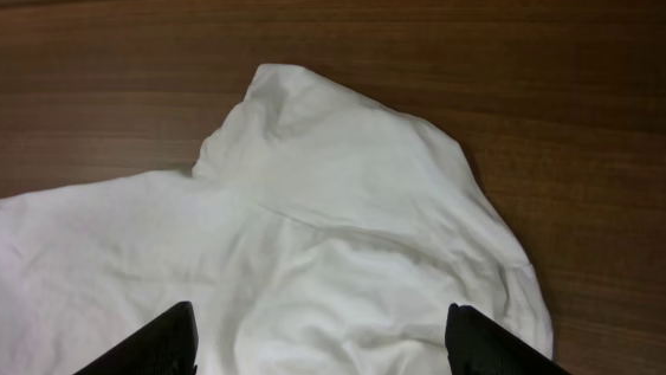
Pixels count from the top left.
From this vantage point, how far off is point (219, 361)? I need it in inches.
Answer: 10.8
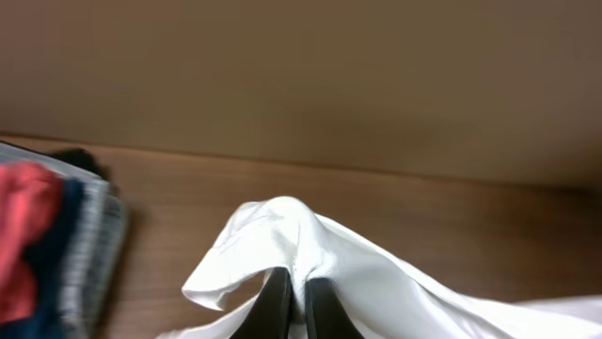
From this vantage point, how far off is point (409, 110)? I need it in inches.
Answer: 18.9
